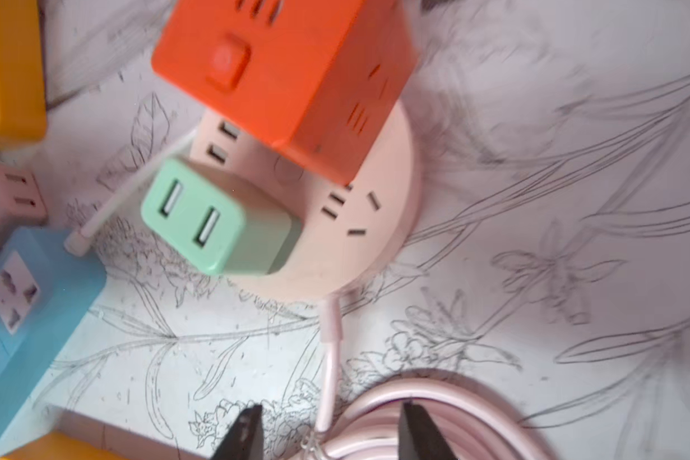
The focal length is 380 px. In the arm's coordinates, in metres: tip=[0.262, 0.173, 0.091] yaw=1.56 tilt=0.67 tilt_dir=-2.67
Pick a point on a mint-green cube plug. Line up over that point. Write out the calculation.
Mint-green cube plug: pixel (218, 219)
Where the gripper would land: (395, 355)
Error right in the picture ≈ -0.046 m
Error up in the picture ≈ 0.053 m
Picture right, in the arm's axes = (cos(yaw), sin(yaw)) = (cos(1.56), sin(1.56)) = (0.011, 1.000)
Picture up, in the arm's axes = (-sin(yaw), cos(yaw)) = (-1.000, 0.011)
Move = error right * picture right + error up * picture up = -0.046 * (0.011, 1.000) + 0.053 * (-1.000, 0.011) = (-0.054, -0.045) m
New position = tip + move = (0.262, 0.173) + (-0.054, -0.045) = (0.208, 0.128) m
Length of the move = sqrt((-0.054)^2 + (-0.045)^2) = 0.070 m
Lined up already (within 0.02 m)? 0.070 >= 0.02, so no
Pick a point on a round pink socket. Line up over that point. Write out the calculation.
Round pink socket: pixel (361, 233)
Where the gripper would land: (395, 355)
Error right in the picture ≈ -0.008 m
Error up in the picture ≈ 0.051 m
Picture right, in the arm's axes = (cos(yaw), sin(yaw)) = (cos(1.56), sin(1.56)) = (0.011, 1.000)
Picture up, in the arm's axes = (-sin(yaw), cos(yaw)) = (-1.000, 0.011)
Move = error right * picture right + error up * picture up = -0.008 * (0.011, 1.000) + 0.051 * (-1.000, 0.011) = (-0.051, -0.007) m
New position = tip + move = (0.262, 0.173) + (-0.051, -0.007) = (0.211, 0.166) m
Length of the move = sqrt((-0.051)^2 + (-0.007)^2) = 0.051 m
Lined up already (within 0.02 m)? 0.051 >= 0.02, so no
